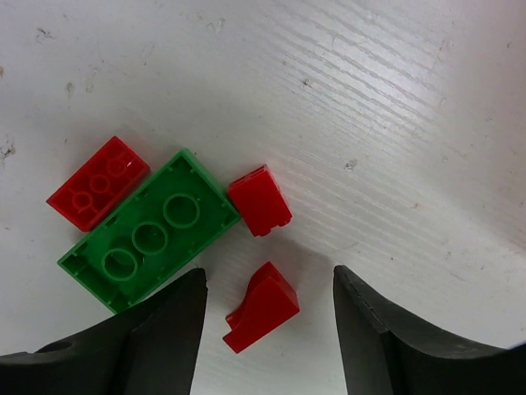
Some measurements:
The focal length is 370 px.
Horizontal move in the image needed to bring the red studded brick at (98, 182) to the small red sloped brick at (261, 307): right.
The way the red studded brick at (98, 182) must go, vertically in the frame, to land at the small red sloped brick at (261, 307) is down.
The small red sloped brick at (261, 307), as compared with the green brick at (150, 230), is found further to the right in the image.
